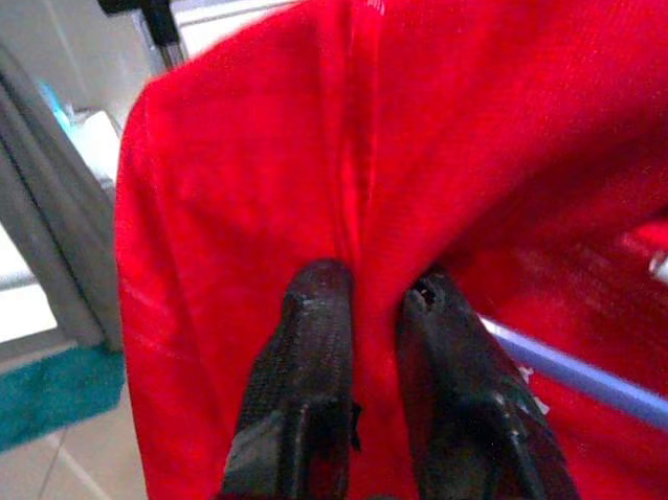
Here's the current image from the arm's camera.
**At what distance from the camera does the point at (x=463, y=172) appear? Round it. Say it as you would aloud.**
Three inches.

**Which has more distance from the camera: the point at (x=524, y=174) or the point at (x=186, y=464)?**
The point at (x=186, y=464).

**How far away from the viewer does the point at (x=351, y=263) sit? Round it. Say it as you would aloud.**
Four inches.

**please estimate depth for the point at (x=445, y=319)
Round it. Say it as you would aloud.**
Three inches.

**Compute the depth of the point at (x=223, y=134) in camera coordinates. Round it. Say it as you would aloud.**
Four inches.

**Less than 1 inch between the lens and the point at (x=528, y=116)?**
No.

